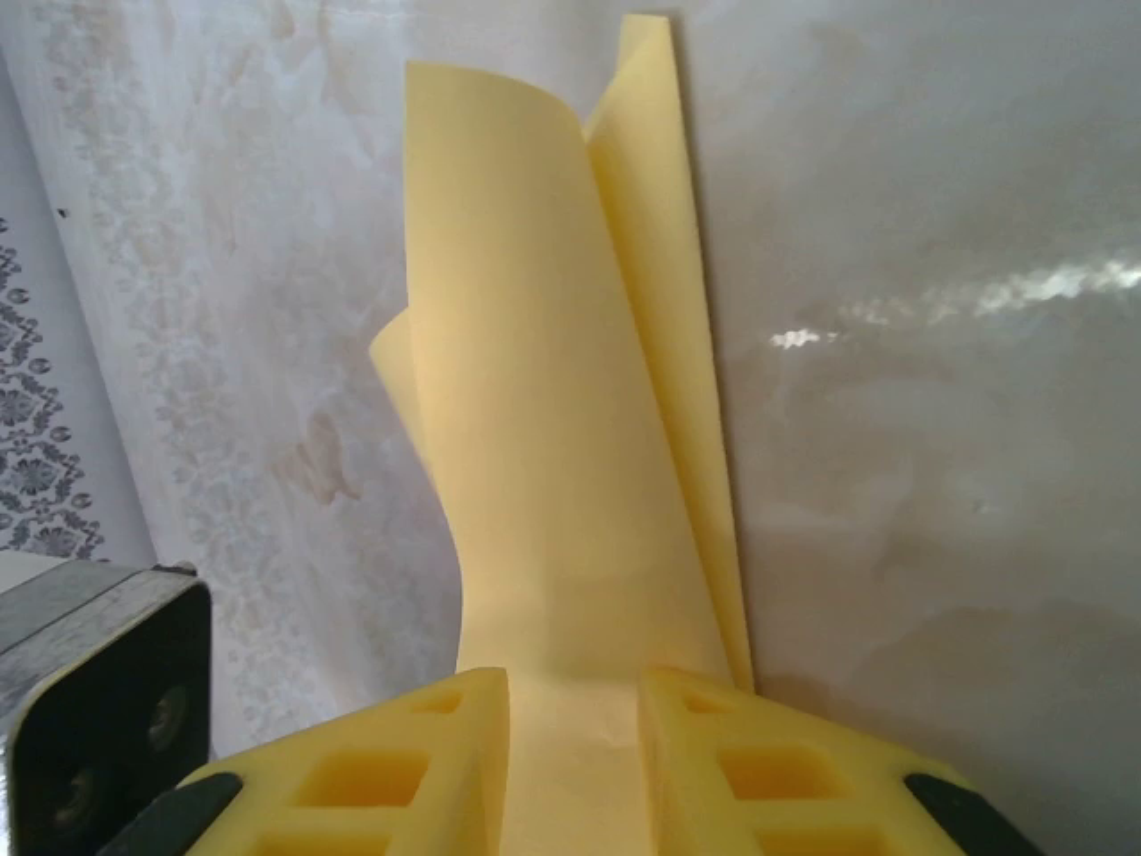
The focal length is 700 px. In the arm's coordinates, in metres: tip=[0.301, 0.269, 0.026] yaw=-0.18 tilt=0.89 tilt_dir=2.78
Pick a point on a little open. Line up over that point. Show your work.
Little open: pixel (574, 687)
Spot straight below the gripper: (606, 683)
Offset right in the image ~ -0.005 m
Offset up in the image ~ -0.004 m
Image right, in the arm's axes = (cos(yaw), sin(yaw)) = (cos(-0.18), sin(-0.18)) = (0.984, -0.179)
Image up, in the arm's axes = (-sin(yaw), cos(yaw)) = (0.179, 0.984)
Move = offset right * image right + offset up * image up = -0.005 * (0.984, -0.179) + (-0.004) * (0.179, 0.984) = (-0.006, -0.003) m
New position = tip + move = (0.301, 0.269) + (-0.006, -0.003) = (0.295, 0.266) m
Distance to move = sqrt((-0.006)**2 + (-0.003)**2) = 0.007 m
Lined up before moving (within 0.02 m)? 0.007 < 0.02, so yes
